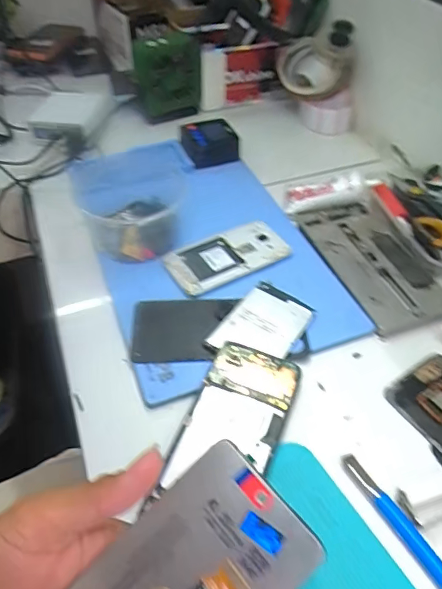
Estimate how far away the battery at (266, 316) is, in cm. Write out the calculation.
Edges: (268, 284), (216, 353)
True size ≈ 8.0 cm
Size in pixels = √((268 - 216)² + (353 - 284)²) = 86 px
Focal length ≈ 460 px
Distance from the camera = focal length · true size / size in pixels = 460 · 8.0 / 86 = 42.8 cm
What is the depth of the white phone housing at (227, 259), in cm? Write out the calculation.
Edges: (173, 280), (278, 235)
True size ≈ 12.0 cm
Size in pixels = √((278 - 173)² + (280 - 235)²) = 114 px
Distance from the camera = focal length · true size / size in pixels = 460 · 12.0 / 114 = 48.4 cm
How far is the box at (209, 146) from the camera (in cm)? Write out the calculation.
Edges: (180, 142), (239, 142)
True size ≈ 7.9 cm
Size in pixels = 239 - 180 = 59 px
Distance from the camera = focal length · true size / size in pixels = 460 · 7.9 / 59 = 61.6 cm
